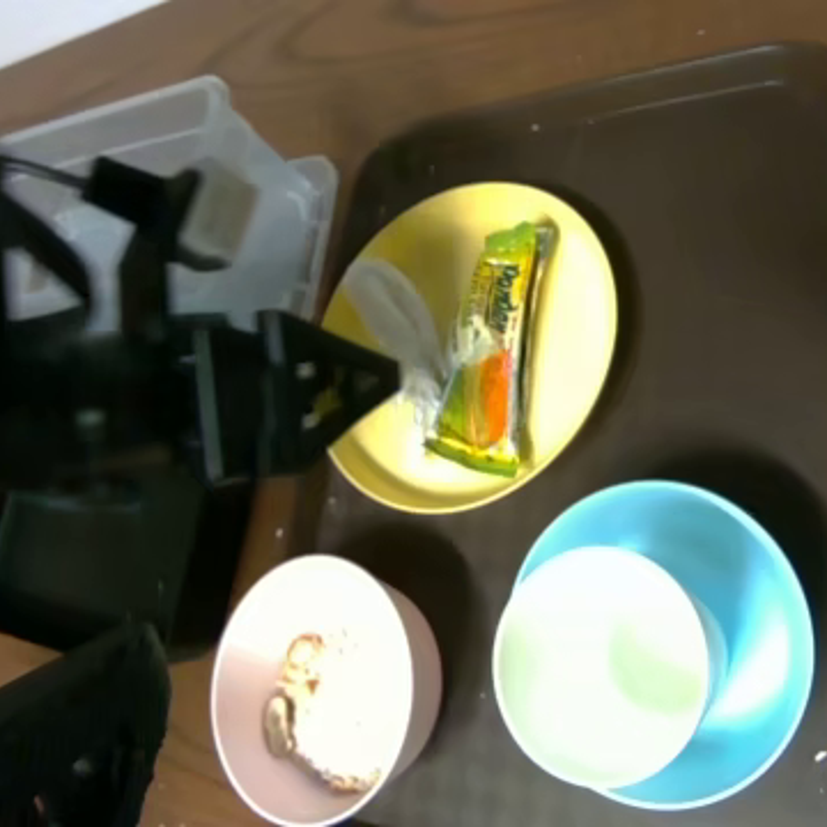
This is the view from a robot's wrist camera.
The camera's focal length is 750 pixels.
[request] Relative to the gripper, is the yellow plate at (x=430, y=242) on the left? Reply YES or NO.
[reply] YES
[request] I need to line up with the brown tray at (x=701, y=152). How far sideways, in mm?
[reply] 92 millimeters to the right
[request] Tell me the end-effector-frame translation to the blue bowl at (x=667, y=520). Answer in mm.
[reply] 62 millimeters to the right; 103 millimeters down; 198 millimeters forward
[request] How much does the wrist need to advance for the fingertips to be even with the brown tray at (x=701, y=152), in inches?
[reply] 13.1 inches
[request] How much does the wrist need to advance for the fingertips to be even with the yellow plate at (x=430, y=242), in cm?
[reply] 36.5 centimeters
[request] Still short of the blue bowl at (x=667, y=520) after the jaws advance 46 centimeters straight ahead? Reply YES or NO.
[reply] NO
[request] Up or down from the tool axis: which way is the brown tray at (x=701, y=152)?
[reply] up
